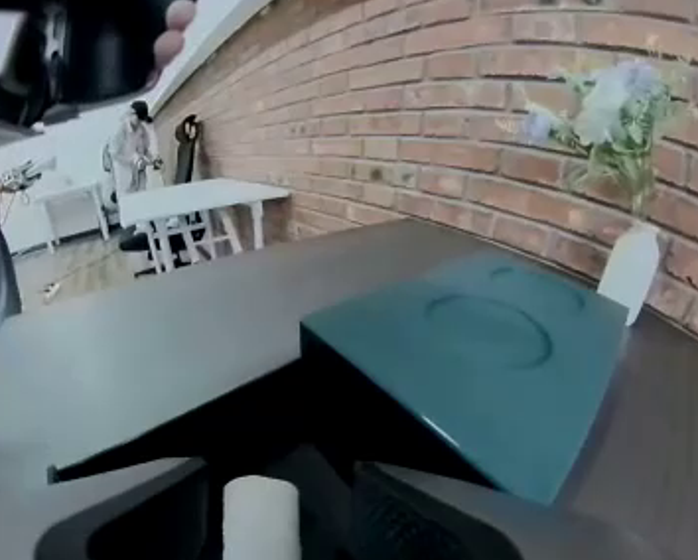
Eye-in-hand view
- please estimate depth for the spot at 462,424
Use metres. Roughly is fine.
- It's roughly 0.11m from the lens.
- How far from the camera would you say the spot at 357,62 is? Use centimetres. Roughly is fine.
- It's 67cm away.
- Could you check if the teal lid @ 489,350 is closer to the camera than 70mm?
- No
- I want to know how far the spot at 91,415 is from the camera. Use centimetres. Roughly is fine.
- 16cm, roughly.
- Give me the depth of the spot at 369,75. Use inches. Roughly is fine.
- The depth is 26in.
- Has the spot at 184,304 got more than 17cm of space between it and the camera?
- Yes
